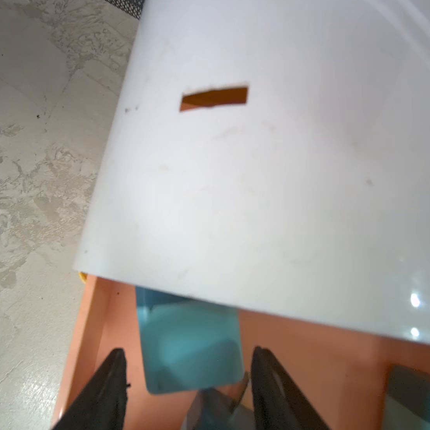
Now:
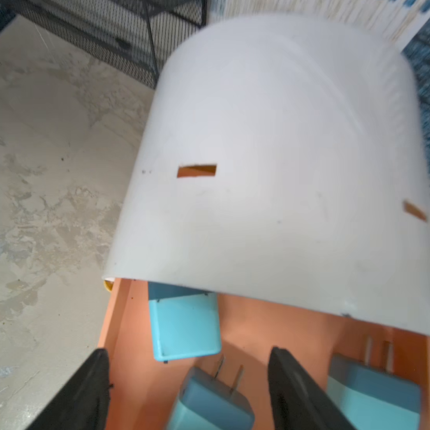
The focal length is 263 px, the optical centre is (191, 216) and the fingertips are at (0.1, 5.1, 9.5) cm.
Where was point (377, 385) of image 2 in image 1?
out of view
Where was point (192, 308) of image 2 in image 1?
[202, 317]
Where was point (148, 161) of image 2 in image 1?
[135, 93]
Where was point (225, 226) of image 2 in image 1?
[267, 188]
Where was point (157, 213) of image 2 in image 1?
[151, 170]
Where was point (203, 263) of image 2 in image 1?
[233, 257]
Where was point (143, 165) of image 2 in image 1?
[128, 101]
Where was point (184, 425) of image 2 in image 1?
out of view
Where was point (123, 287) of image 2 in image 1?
[101, 284]
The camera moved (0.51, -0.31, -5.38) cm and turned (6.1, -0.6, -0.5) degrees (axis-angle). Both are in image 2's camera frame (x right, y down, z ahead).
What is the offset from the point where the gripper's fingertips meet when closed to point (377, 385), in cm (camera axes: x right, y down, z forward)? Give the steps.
Same point in image 1: out of view, so can't triangulate
Depth by eye ≈ 14.7 cm
Right of the camera ≈ 10.5 cm
Down from the camera ≈ 8.8 cm
From the fingertips = (right, down, depth) - fingertips = (10.5, 8.8, 14.7) - (0.1, 5.1, 9.5) = (10.4, 3.7, 5.2) cm
Is that point where the fingertips would close? no
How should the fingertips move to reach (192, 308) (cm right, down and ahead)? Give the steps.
Same point in image 1: (202, 317)
Lens distortion: small
With the camera's turn undone = (202, 317) rotated by (-6.1, 0.6, 0.5) degrees = (204, 351)
Shift in y = 351 - 308 = 43 px
Pixels from centre = 351 - 216 = 135 px
Depth = (focal length · move down - pixels from centre · move ahead) / shift = (263 · (-0.31) - 135 · (-5.38)) / 43 = (-81.53 - (-726.3)) / 43 = 644.77 / 43 = 15.0 cm
Right of the camera ≈ 0.1 cm
Down from the camera ≈ 4.9 cm
From the fingertips = (right, down, depth) - fingertips = (0.1, 4.9, 15.0) - (0.1, 5.1, 9.5) = (0.0, -0.2, 5.5) cm
Is that point where the fingertips would close? no
